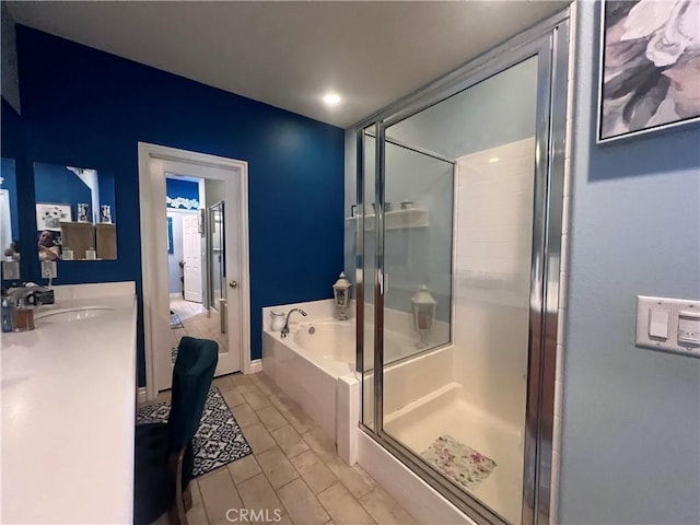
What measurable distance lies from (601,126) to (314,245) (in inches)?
102

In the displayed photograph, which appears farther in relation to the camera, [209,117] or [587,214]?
[209,117]

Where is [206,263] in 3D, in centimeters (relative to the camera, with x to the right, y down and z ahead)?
(-168, 1, 331)

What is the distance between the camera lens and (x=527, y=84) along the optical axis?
1.55 m

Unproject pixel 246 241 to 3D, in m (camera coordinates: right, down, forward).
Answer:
(-0.99, -0.20, 2.73)

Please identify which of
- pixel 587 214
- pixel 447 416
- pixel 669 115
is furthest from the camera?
pixel 447 416

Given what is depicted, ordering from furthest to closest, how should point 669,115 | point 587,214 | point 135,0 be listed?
1. point 135,0
2. point 587,214
3. point 669,115

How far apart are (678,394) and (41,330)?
96.6 inches

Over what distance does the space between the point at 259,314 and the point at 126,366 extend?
76.1 inches

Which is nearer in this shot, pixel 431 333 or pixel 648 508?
pixel 648 508

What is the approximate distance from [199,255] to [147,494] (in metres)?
2.90

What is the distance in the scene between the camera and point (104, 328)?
1.38 metres

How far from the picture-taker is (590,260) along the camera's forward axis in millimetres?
962

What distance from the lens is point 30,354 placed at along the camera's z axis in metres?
1.04

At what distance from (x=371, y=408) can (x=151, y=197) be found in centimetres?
232

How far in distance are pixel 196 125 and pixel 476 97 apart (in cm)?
227

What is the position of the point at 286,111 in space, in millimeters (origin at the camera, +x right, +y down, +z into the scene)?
(-645, -1527, 2863)

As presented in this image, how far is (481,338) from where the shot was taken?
2.30m

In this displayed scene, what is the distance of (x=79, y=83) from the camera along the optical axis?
1976mm

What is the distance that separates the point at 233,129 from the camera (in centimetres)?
261

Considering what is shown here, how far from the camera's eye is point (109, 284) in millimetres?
2135

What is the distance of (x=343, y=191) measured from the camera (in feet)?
11.0

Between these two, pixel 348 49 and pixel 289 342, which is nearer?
pixel 348 49
